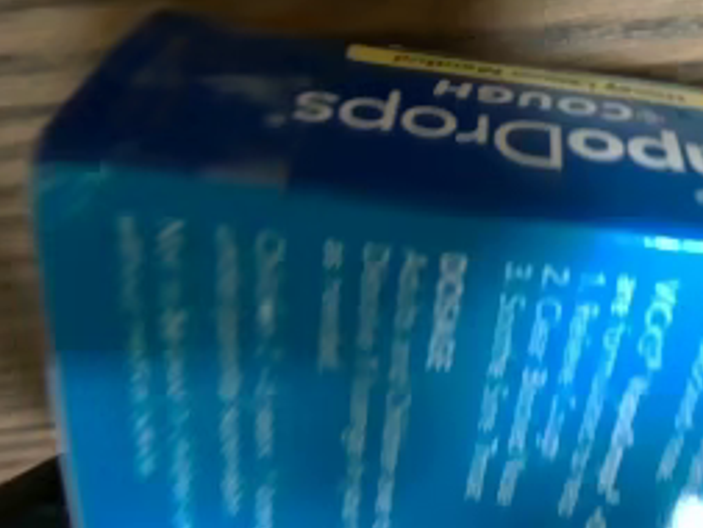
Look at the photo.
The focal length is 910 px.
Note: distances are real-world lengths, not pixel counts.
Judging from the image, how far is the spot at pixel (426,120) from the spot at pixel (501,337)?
1.7 cm.
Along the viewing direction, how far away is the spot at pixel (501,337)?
6.2 cm.
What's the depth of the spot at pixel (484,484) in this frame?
7.1 cm.
